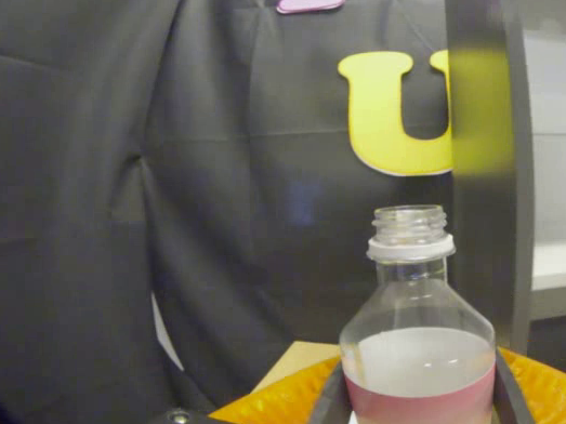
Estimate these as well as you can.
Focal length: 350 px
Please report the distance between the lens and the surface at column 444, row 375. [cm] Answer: 9.2cm
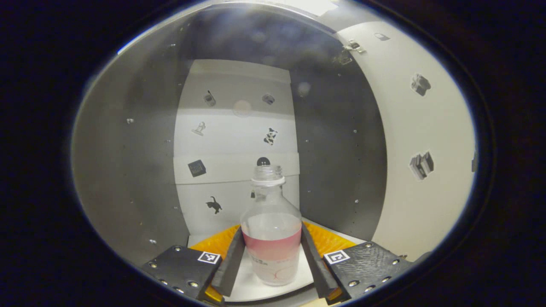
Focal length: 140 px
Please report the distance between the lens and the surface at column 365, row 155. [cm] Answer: 22.0cm
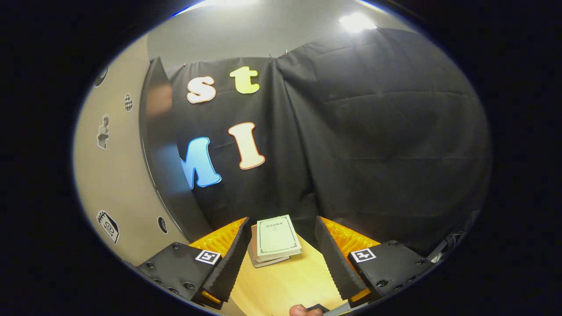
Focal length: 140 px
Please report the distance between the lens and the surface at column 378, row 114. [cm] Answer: 51.4cm
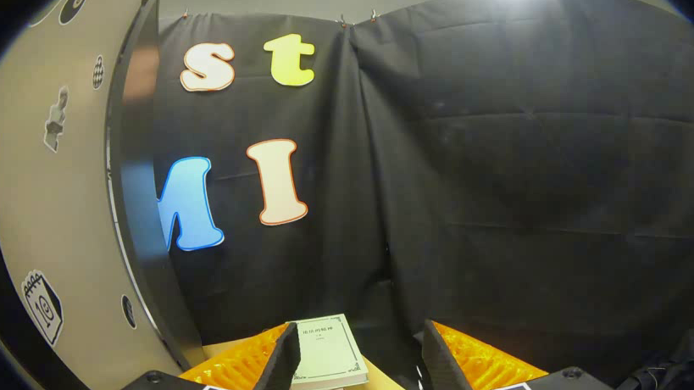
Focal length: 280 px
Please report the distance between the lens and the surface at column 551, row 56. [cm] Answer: 51.7cm
